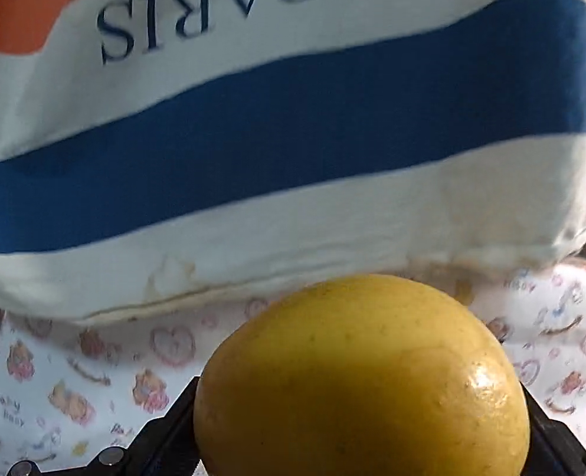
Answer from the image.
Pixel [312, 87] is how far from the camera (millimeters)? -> 156 millimeters
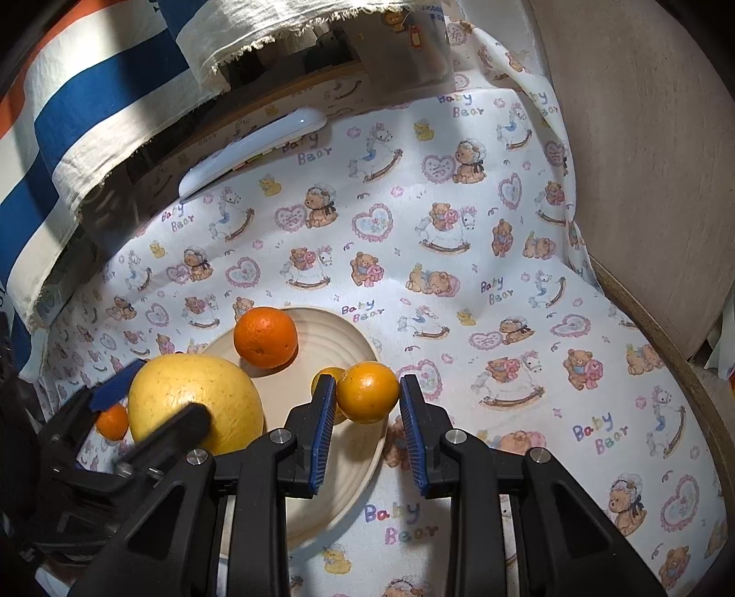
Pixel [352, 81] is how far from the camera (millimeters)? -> 242 millimeters
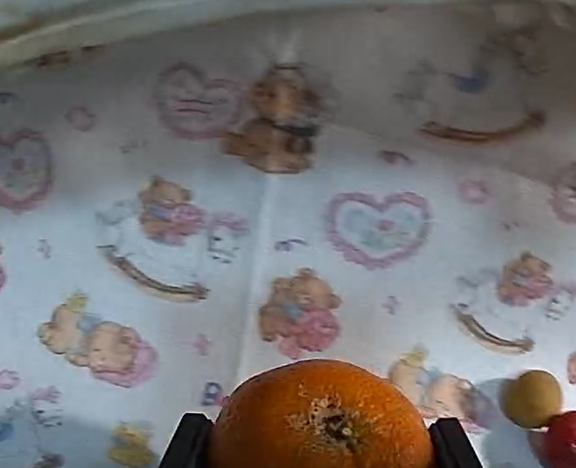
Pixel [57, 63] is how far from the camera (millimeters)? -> 154 millimeters
